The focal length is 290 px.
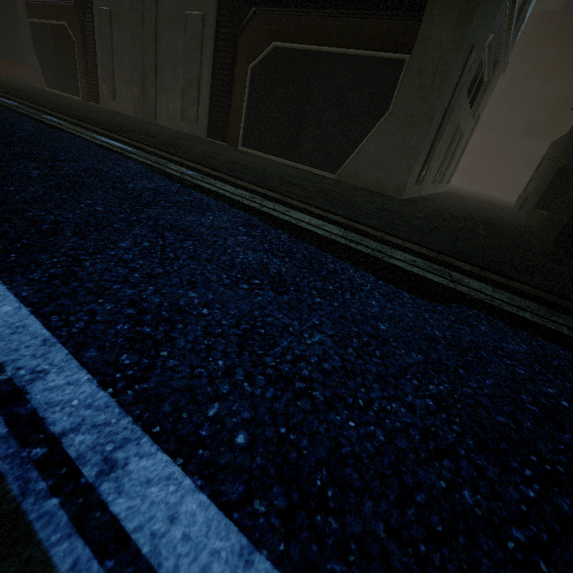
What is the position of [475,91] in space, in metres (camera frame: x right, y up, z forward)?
(7.86, 8.09, 11.90)

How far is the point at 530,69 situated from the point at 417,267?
47.9 metres

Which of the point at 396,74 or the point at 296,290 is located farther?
the point at 396,74

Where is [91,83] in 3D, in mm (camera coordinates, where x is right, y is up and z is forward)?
(-9924, 10335, 14602)

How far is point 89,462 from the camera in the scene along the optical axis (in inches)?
33.2

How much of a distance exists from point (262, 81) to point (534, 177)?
14.3 m

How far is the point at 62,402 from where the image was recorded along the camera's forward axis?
98cm

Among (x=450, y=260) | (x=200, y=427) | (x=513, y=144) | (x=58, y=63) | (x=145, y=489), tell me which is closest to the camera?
(x=145, y=489)

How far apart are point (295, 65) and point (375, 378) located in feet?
33.8

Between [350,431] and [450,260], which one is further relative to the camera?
[450,260]

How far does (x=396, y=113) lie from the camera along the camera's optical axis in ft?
25.1

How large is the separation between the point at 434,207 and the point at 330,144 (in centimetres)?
364

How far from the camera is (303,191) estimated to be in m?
5.63

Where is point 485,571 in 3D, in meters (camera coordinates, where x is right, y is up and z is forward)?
(0.57, -0.82, 0.82)

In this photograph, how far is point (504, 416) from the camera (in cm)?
140

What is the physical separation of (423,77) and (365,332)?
8193 millimetres

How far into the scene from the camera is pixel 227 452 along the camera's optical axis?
0.96 meters

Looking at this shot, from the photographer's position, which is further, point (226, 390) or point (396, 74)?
point (396, 74)

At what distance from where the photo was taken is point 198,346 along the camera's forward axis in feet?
4.44

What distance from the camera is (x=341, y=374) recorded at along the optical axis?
140 cm

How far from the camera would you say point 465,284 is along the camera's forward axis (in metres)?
3.02

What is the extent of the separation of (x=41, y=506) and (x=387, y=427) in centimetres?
114

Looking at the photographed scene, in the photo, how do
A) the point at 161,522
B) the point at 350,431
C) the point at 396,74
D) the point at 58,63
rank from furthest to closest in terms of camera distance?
the point at 58,63, the point at 396,74, the point at 350,431, the point at 161,522
